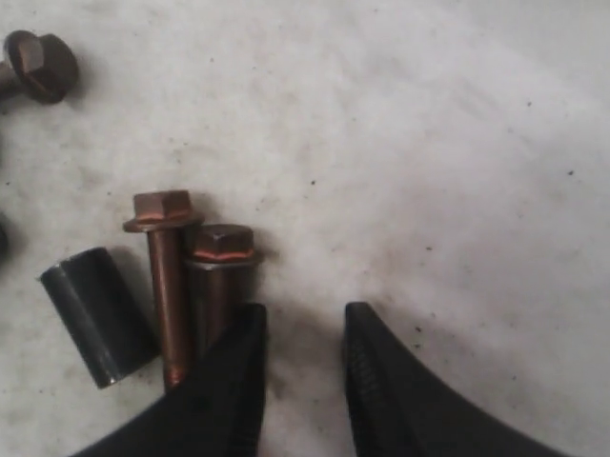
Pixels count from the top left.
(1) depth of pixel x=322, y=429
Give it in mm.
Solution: 130 millimetres
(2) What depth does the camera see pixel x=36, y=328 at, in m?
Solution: 0.139 metres
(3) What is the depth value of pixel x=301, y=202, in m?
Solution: 0.131 metres
